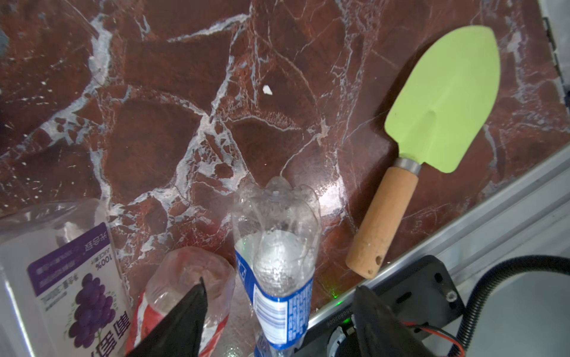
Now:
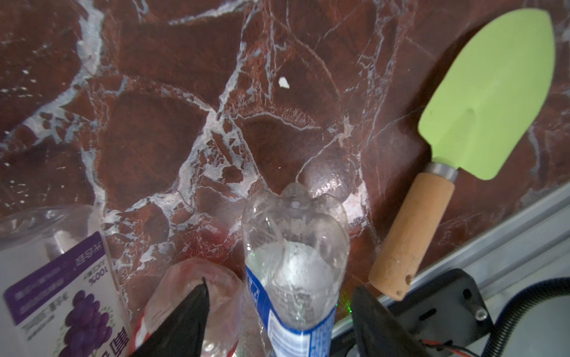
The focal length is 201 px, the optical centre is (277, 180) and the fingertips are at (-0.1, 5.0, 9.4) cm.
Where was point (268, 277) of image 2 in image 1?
[253, 257]
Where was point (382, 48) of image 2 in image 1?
[351, 59]
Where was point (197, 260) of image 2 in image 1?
[193, 248]
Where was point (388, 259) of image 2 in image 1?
[360, 243]
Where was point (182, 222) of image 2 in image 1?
[179, 215]
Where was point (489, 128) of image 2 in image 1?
[447, 127]
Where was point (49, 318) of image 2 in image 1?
[63, 294]
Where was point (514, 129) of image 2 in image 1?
[469, 128]
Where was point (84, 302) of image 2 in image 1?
[91, 284]
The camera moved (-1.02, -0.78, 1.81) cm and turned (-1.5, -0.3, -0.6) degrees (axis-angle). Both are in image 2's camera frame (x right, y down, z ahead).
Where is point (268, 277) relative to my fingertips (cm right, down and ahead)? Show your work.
Match in image 1: (253, 257)
Lens distortion: small
Corrected for the turn = (253, 257) rotated by (1.5, 0.3, 0.6) degrees = (254, 251)
Parallax in y = 251 − 277 = -26 px
Pixels from centre = 251 − 180 = 71 px
Depth = (focal length × move down − pixels from centre × move ahead) / parallax = (201 × (-0.78) − 71 × 1.81) / (-26) = (-156.78 − 128.51) / (-26) = -285.29 / (-26) = 11.0 cm
Right of the camera ≈ -0.5 cm
Down from the camera ≈ 5.0 cm
Offset = (right, down, depth) − fingertips = (-0.5, 5.0, 11.0) − (-0.1, 5.0, 9.4) = (-0.4, 0.0, 1.6) cm
Would the fingertips close on that exact spot? maybe
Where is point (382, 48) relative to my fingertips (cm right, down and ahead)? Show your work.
Match in image 1: (351, 59)
Lens distortion: small
Corrected for the turn = (351, 59) rotated by (1.5, 0.3, 0.6) degrees = (355, 52)
Parallax in x = 355 − 382 = -27 px
Pixels from centre = 355 − 277 = 78 px
Depth = (focal length × move right − pixels from centre × move ahead) / parallax = (201 × (-1.02) − 78 × 1.81) / (-27) = (-205.02 − 141.18) / (-27) = -346.2 / (-27) = 12.8 cm
Right of the camera ≈ 6.7 cm
Down from the camera ≈ -7.9 cm
Offset = (right, down, depth) − fingertips = (6.7, -7.9, 12.8) − (-0.1, 5.0, 9.4) = (6.8, -12.9, 3.4) cm
Would the fingertips close on that exact spot? no
